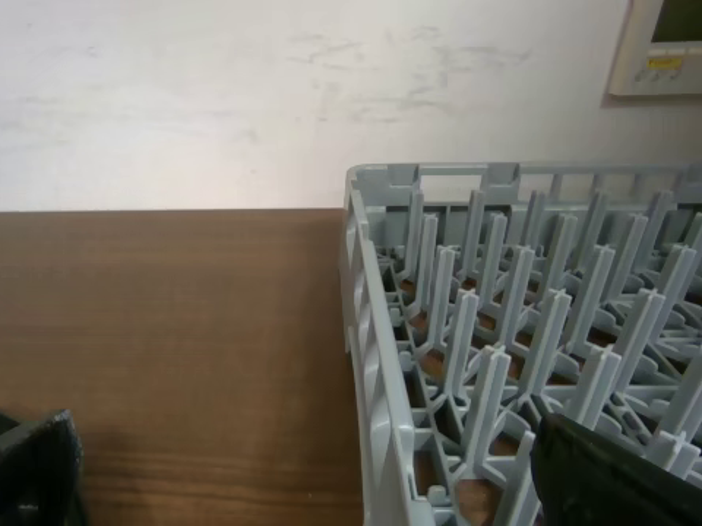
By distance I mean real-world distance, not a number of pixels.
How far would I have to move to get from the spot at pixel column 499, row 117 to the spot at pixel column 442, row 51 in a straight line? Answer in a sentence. I get 10.7 centimetres.
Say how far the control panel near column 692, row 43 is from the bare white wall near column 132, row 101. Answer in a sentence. The distance is about 64.3 centimetres.
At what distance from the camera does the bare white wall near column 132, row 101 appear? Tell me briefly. 54.2 centimetres from the camera.
